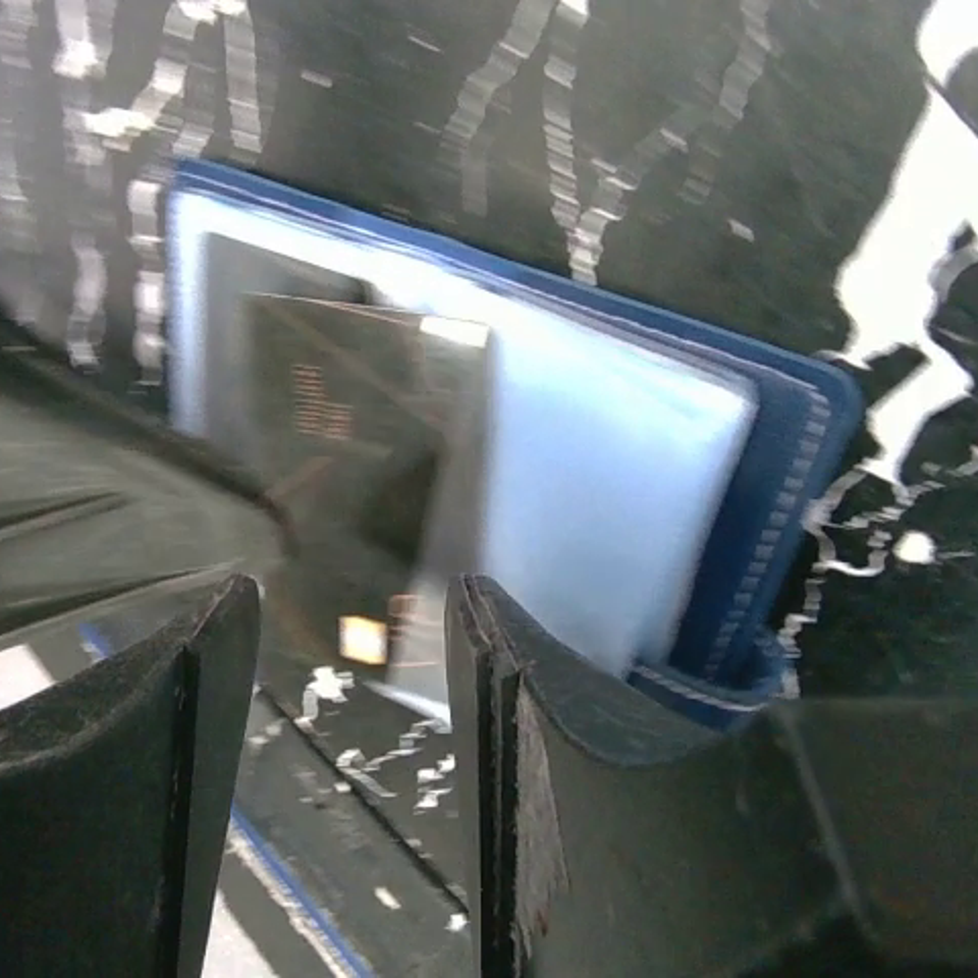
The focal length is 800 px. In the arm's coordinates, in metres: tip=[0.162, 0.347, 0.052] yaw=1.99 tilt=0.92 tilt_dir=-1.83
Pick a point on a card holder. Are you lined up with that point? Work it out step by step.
Card holder: at (722, 671)
Going straight down, the gripper lands at: (421, 556)
Offset right in the picture ≈ 0.059 m
Offset up in the picture ≈ -0.005 m
Picture right, in the arm's axes = (cos(yaw), sin(yaw)) = (cos(1.99), sin(1.99)) = (-0.407, 0.913)
Picture up, in the arm's axes = (-sin(yaw), cos(yaw)) = (-0.913, -0.407)
Move = offset right × picture right + offset up × picture up = 0.059 × (-0.407, 0.913) + (-0.005) × (-0.913, -0.407) = (-0.019, 0.056) m
Goal = tip + move = (0.162, 0.347) + (-0.019, 0.056) = (0.143, 0.403) m
Length of the move = √((-0.019)² + 0.056²) = 0.059 m
Lined up (within 0.02 m)? 0.059 ≥ 0.02, so no
